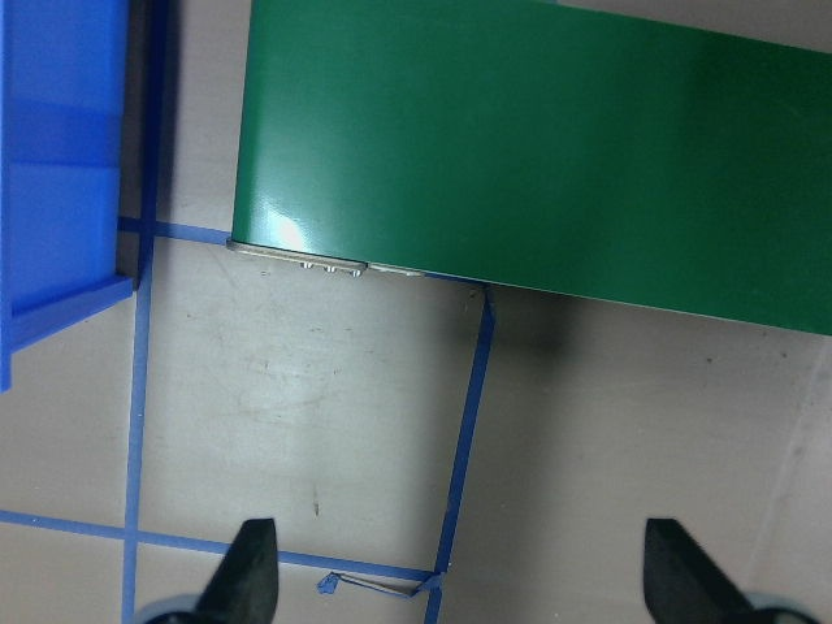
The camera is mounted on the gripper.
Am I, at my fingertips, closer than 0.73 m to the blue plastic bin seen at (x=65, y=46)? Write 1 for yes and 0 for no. 1
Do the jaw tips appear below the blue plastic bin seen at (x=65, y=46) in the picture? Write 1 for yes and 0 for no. 1
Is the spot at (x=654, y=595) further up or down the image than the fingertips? down
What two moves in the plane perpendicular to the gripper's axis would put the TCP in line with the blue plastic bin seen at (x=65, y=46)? left by 0.197 m, up by 0.180 m
